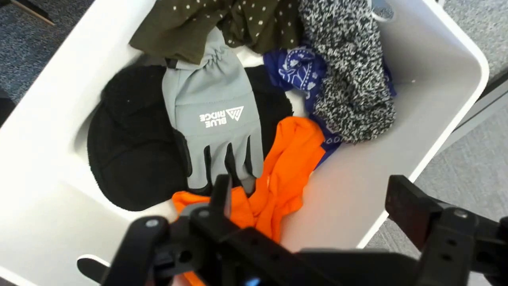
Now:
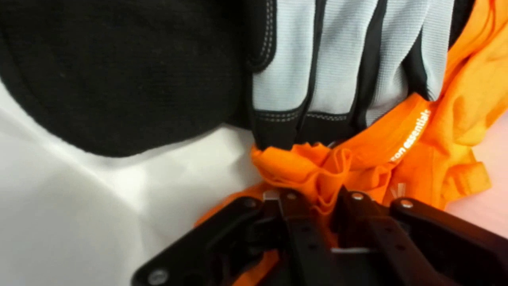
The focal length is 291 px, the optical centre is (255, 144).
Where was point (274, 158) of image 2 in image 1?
hidden
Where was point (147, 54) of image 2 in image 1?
[147, 174]
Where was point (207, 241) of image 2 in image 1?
on the gripper
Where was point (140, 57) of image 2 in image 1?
[145, 175]
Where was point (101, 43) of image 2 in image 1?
[131, 173]
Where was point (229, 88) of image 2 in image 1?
[179, 180]
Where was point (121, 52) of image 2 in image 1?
[138, 175]
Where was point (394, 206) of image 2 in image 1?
on the gripper
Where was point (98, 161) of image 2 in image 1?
[130, 211]
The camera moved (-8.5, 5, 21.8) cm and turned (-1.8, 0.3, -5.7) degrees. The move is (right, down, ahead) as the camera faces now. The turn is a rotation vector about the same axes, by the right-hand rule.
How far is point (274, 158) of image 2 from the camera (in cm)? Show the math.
Match in image 1: hidden, so can't triangulate
Estimated depth ≈ 13.7 cm
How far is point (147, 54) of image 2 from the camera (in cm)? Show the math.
Match in image 1: (147, 174)
Lens distortion: small
With the camera's turn undone = (147, 174) rotated by (1.8, -0.3, 5.7) degrees = (144, 154)
Shift in y = 154 - 54 = 100 px
Pixels from centre = 154 - 144 = 10 px
Depth = (focal length × move down - pixels from centre × move ahead) / shift = (291 × 5 - 10 × 21.8) / 100 = (1455 - 218) / 100 = 1237 / 100 = 12.4 cm
